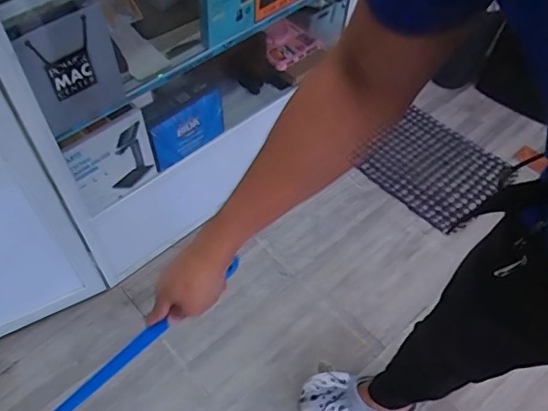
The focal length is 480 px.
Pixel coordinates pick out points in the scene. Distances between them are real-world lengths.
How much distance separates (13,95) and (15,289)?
540 mm

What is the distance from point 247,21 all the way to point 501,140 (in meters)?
1.047

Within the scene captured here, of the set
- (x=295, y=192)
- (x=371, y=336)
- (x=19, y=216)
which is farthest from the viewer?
(x=371, y=336)

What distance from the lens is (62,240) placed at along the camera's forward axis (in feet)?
3.507

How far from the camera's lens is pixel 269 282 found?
131.4cm

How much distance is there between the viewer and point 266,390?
115.5 cm

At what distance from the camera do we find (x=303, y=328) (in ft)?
4.152

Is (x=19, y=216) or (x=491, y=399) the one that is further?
(x=491, y=399)

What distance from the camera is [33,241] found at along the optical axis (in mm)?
1020

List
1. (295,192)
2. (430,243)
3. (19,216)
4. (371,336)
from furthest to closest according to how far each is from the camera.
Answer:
(430,243), (371,336), (19,216), (295,192)

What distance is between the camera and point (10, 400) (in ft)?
3.544

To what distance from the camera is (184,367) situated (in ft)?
3.810

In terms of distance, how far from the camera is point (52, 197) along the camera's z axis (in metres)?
0.964

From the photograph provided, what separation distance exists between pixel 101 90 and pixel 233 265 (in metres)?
0.524

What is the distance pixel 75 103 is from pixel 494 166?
131.8cm

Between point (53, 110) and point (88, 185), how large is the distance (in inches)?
8.54

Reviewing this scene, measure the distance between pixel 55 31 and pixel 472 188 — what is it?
1293 mm

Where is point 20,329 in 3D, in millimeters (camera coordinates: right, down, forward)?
(-658, 321, 1164)

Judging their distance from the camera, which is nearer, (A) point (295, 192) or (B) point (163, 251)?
(A) point (295, 192)

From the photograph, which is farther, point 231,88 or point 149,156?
point 231,88

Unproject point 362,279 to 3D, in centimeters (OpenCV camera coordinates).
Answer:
(24.5, 21.1, 136.7)

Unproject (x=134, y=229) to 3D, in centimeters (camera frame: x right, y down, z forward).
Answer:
(-37.0, 6.4, 122.5)

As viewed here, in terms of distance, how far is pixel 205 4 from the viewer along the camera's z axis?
96.0cm
